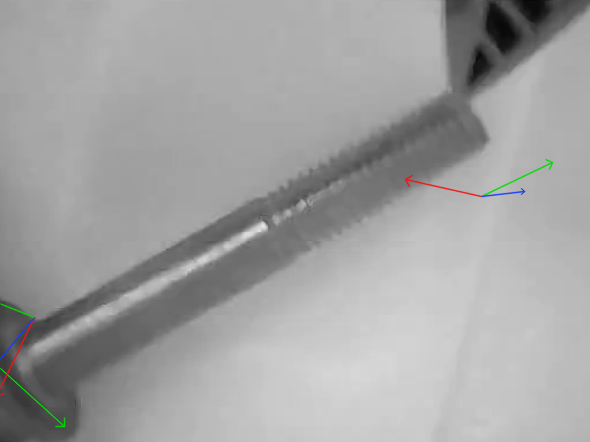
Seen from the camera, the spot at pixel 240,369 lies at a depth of 6.1in.
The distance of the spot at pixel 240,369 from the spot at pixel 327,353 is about 1.0in.
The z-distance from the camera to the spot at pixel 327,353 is 6.2in.
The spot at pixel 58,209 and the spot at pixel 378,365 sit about 4.1in from each other.
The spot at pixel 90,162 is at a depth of 6.0in.
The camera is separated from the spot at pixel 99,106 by 6.0in.
